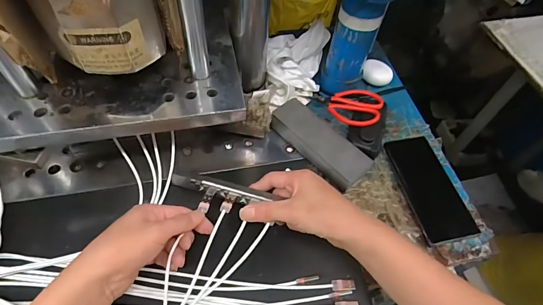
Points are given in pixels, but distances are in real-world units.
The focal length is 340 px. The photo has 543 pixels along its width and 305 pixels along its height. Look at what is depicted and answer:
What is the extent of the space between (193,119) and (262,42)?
14.3cm

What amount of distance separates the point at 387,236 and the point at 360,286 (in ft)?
0.318

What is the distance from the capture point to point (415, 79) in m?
1.722

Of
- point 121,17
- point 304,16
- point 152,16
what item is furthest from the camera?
point 304,16

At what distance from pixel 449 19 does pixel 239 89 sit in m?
1.646

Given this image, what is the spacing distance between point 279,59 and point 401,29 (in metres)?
1.394

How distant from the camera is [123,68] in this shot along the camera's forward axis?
0.353 m

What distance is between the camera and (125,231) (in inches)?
13.14

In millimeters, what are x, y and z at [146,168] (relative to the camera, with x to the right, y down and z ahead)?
(-166, 22, 452)

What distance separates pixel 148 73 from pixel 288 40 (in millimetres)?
244

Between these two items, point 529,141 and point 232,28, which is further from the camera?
point 529,141

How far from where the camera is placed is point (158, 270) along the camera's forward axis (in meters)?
0.395

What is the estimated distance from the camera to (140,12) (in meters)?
0.333

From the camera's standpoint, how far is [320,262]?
416 millimetres

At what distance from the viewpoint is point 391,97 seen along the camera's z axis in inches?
22.90

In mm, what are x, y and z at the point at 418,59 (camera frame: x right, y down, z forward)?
(721, -455, 1666)

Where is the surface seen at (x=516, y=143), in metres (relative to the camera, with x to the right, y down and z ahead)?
(0.977, -0.036, 1.355)

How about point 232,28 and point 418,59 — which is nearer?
point 232,28

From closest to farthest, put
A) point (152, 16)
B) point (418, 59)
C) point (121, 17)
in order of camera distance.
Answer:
1. point (121, 17)
2. point (152, 16)
3. point (418, 59)

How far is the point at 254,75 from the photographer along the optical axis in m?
0.514

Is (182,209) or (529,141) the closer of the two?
(182,209)

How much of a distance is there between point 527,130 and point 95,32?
147.9 centimetres

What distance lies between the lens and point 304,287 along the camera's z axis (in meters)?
0.399
